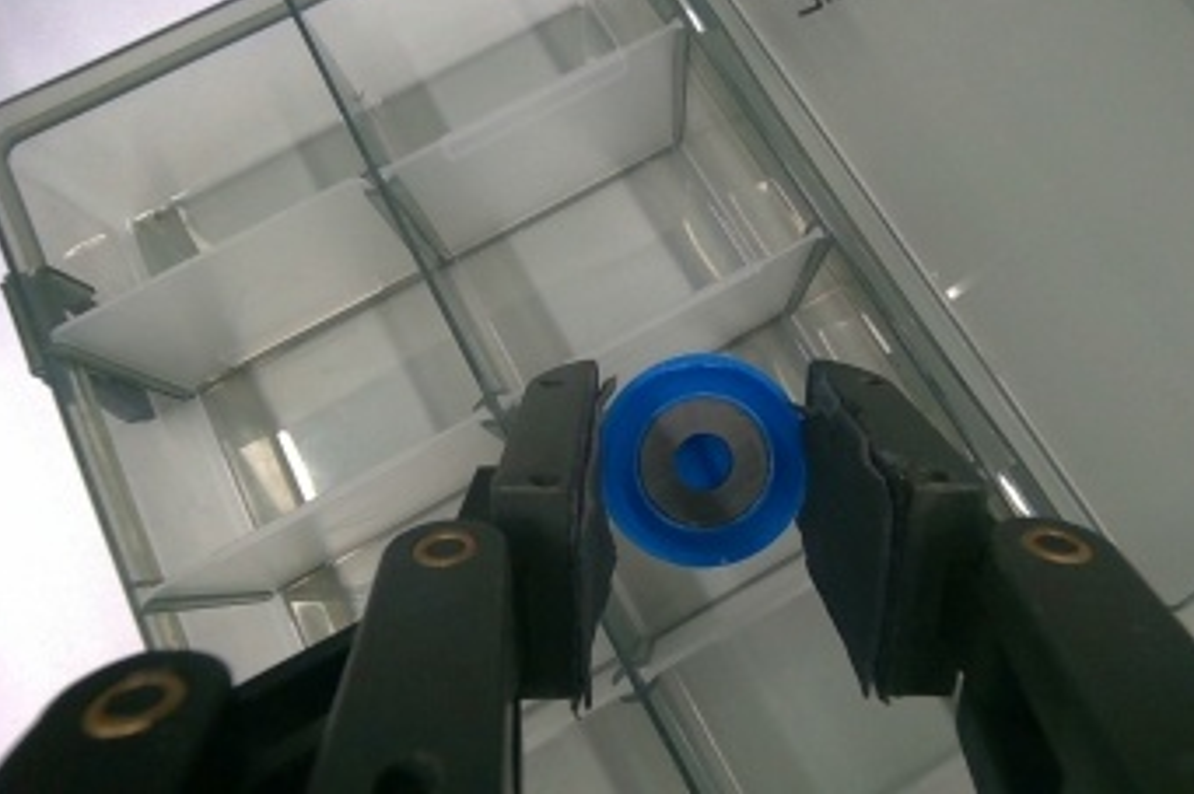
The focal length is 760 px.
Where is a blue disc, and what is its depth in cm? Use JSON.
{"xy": [702, 428], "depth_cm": 9.3}
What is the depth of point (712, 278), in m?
0.170
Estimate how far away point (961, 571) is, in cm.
7.0
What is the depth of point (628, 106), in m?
0.153
